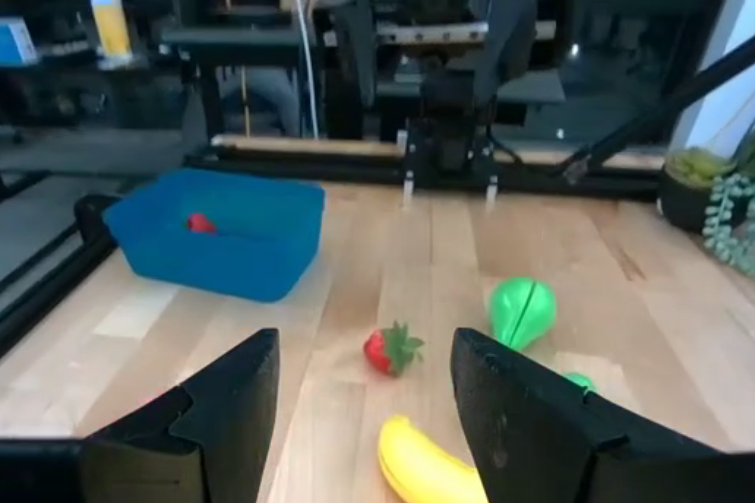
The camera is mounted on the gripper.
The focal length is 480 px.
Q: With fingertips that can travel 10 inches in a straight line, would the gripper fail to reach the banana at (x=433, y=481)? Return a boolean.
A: False
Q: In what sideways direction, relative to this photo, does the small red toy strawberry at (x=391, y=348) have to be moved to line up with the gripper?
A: left
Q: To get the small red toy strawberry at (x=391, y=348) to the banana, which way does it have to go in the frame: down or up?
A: down
